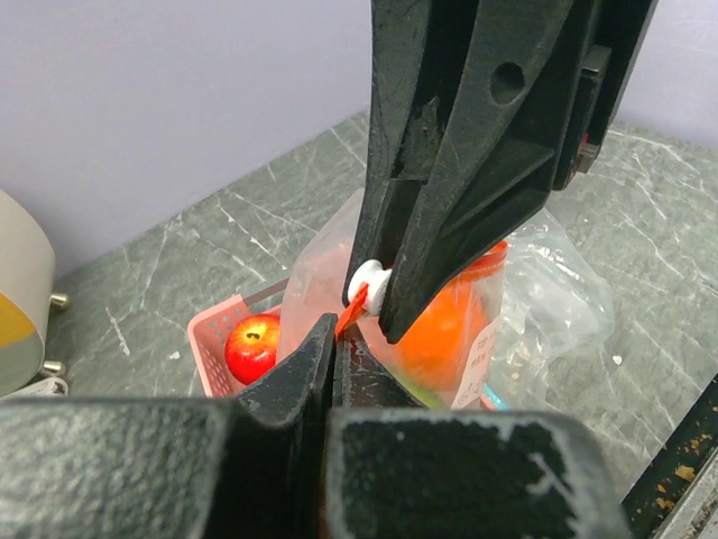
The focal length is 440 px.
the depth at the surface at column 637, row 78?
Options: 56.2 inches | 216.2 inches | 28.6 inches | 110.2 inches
28.6 inches
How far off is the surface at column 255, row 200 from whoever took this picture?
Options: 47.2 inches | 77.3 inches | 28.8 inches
28.8 inches
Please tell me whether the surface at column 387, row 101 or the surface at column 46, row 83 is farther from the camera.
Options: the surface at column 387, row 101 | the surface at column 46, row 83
the surface at column 46, row 83
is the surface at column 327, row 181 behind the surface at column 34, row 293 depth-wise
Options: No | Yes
Yes
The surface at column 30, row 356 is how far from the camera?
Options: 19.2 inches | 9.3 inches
19.2 inches
